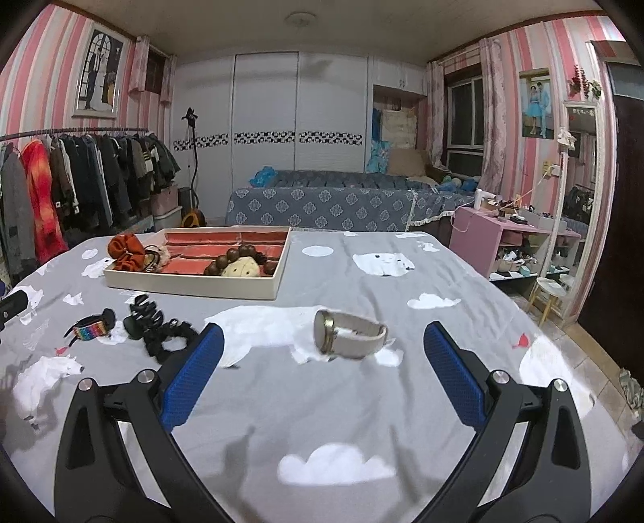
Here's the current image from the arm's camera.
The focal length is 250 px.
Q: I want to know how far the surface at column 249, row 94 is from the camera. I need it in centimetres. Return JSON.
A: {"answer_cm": 289}
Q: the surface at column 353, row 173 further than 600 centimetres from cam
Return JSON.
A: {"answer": false}
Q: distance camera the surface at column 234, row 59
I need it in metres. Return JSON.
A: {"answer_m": 2.62}
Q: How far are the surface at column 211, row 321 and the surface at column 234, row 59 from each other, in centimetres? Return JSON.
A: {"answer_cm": 393}
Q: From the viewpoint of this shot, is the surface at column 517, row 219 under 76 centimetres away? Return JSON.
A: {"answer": false}
